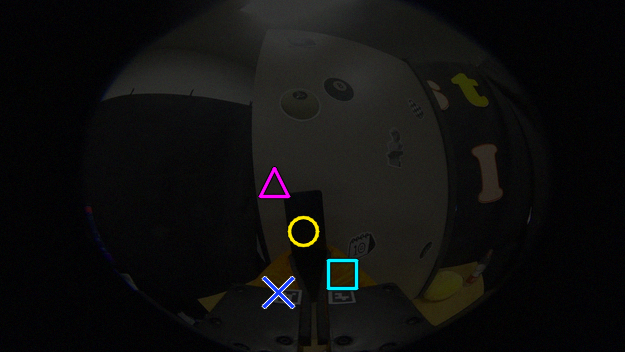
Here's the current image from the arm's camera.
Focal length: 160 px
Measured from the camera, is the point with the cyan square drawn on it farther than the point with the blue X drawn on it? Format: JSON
{"estimate": true}
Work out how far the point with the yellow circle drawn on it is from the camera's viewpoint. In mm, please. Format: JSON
{"estimate_mm": 122}
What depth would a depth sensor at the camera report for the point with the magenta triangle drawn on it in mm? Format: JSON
{"estimate_mm": 141}
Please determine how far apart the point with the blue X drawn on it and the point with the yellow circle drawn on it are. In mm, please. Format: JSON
{"estimate_mm": 64}
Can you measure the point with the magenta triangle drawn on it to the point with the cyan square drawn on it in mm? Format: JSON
{"estimate_mm": 103}
